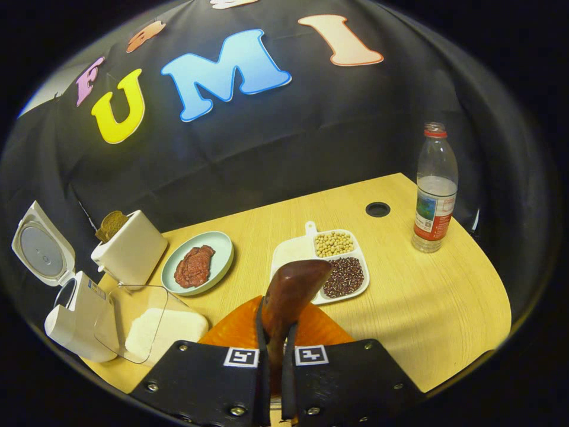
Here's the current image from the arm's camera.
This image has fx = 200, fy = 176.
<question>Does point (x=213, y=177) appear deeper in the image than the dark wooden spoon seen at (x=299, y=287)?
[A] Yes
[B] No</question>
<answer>[A] Yes</answer>
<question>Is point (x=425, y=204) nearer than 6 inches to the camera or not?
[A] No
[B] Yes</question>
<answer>[A] No</answer>
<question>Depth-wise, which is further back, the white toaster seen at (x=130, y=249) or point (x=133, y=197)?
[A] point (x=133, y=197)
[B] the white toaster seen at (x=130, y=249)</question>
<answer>[A] point (x=133, y=197)</answer>
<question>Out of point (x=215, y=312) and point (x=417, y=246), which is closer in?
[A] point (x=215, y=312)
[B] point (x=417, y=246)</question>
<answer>[B] point (x=417, y=246)</answer>
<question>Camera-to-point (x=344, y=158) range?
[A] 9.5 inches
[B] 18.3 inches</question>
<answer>[B] 18.3 inches</answer>
